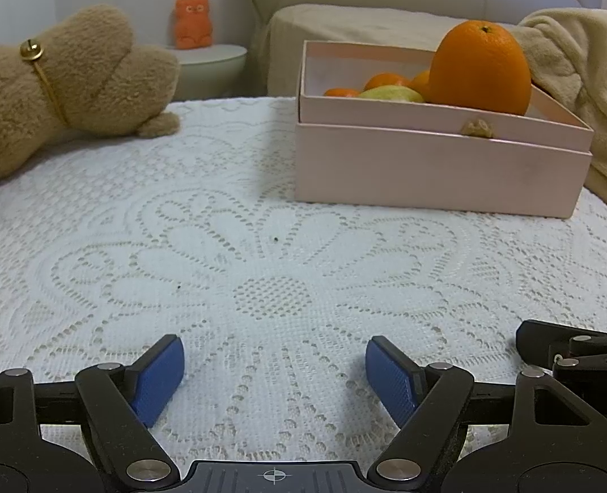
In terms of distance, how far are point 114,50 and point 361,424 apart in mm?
307

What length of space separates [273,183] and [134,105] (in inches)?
5.52

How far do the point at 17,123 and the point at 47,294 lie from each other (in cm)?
15.4

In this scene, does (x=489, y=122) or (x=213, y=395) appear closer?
(x=213, y=395)

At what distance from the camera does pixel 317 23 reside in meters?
0.98

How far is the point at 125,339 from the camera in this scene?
164 mm

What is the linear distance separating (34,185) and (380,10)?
1.30m

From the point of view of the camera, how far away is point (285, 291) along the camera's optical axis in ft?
0.64

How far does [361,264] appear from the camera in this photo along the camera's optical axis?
0.21 meters

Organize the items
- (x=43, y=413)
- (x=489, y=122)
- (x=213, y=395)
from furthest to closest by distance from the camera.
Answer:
(x=489, y=122) > (x=213, y=395) > (x=43, y=413)

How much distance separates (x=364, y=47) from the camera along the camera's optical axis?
1.239ft

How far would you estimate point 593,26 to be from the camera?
0.964 feet

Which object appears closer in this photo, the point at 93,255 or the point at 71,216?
the point at 93,255

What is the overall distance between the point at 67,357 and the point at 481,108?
0.26 metres

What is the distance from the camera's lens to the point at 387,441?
0.14 metres

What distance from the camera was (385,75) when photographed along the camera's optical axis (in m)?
0.35

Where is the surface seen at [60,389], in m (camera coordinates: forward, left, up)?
(0.084, 0.057, -0.034)

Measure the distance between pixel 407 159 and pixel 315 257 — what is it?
82 millimetres

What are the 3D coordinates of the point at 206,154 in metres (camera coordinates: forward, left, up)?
(0.312, 0.073, 0.070)

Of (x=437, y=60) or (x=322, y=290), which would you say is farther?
(x=437, y=60)

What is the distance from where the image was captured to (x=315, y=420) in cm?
14.2

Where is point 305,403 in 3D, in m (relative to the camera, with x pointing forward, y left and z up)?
(0.147, -0.001, -0.057)

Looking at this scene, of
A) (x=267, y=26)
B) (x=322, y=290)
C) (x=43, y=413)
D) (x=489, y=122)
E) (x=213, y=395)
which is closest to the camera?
(x=43, y=413)
